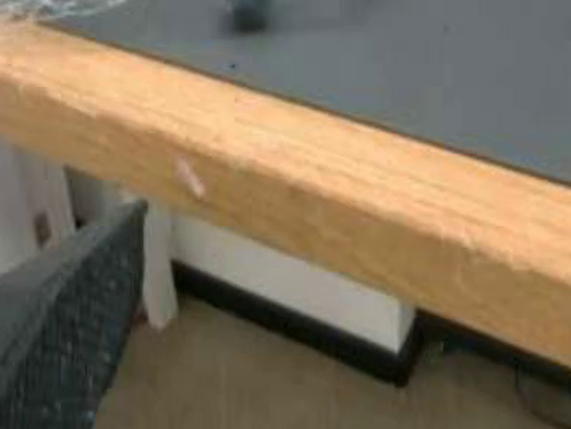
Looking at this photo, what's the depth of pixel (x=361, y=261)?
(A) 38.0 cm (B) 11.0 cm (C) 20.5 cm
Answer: C
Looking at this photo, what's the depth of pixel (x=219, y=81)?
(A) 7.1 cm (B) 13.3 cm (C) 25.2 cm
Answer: C
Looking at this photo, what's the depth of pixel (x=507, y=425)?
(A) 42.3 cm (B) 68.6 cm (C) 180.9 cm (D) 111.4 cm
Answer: D
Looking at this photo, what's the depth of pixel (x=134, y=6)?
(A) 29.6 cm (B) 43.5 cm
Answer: A
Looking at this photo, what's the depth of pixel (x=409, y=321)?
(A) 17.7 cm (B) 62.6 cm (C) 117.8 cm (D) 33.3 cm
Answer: C
